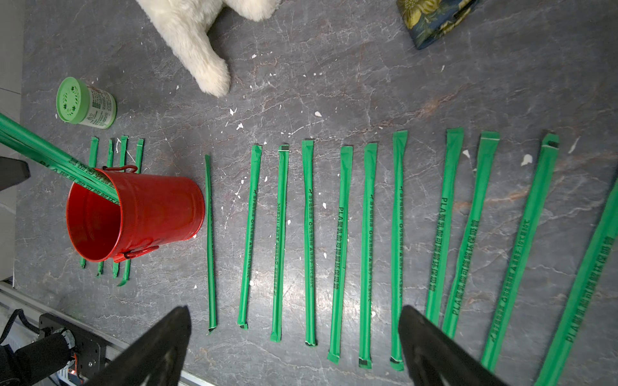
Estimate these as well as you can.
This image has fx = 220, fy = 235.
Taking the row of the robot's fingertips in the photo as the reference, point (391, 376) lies below it.
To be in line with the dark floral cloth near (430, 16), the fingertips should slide 13 centimeters right.
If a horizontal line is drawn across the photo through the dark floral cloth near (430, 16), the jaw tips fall below it.
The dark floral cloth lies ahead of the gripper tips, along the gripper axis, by 20 centimeters.
